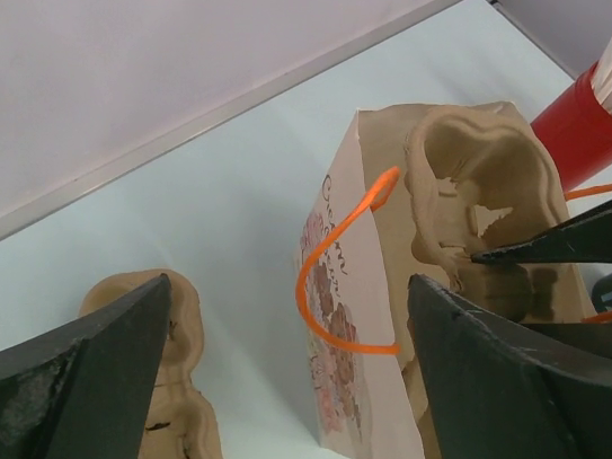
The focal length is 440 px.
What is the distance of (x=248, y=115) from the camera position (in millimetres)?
578

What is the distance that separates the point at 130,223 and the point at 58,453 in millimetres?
443

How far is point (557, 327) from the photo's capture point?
0.695 feet

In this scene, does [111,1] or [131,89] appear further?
[131,89]

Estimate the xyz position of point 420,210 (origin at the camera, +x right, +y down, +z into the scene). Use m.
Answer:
(0.059, -0.010, 0.227)

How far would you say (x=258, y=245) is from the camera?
0.507m

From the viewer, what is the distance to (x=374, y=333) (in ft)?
0.808

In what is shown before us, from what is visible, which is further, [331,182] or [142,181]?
[142,181]

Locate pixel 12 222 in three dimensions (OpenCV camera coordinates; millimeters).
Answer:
(-322, -7, 470)

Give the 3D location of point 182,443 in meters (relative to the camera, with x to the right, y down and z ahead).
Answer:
(-0.113, 0.194, 0.392)

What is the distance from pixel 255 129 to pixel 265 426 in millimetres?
355

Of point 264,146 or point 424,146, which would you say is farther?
point 264,146

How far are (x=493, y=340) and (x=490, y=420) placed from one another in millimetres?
16

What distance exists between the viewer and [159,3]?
1.301 feet

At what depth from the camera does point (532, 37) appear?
2.535ft

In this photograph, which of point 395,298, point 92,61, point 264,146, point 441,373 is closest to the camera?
point 441,373

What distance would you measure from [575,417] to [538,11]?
90.2 centimetres

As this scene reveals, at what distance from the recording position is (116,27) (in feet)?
1.269

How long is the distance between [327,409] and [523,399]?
1.104 ft

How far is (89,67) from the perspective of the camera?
1.311 feet

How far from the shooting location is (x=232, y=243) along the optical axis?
0.502 metres

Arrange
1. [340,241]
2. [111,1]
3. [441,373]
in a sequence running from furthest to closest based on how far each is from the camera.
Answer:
[111,1], [340,241], [441,373]

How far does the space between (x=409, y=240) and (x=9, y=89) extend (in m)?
0.354
